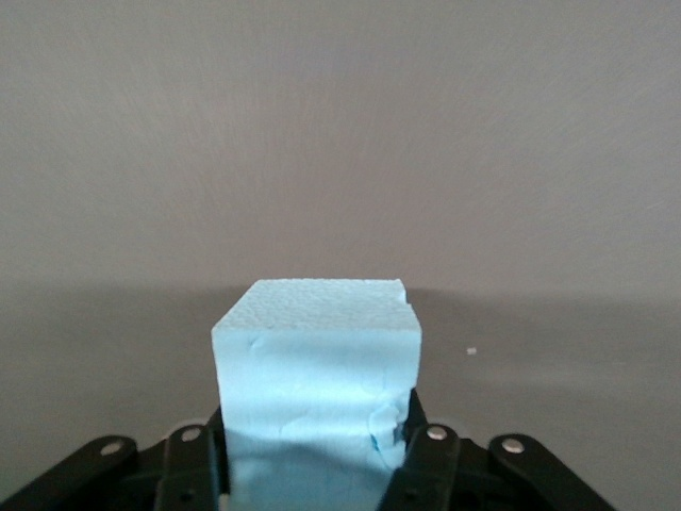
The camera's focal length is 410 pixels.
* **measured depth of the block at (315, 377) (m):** 0.112
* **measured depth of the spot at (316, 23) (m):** 0.196
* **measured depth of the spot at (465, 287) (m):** 0.209
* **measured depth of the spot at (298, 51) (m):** 0.198
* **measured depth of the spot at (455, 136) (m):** 0.200
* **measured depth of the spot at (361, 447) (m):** 0.120
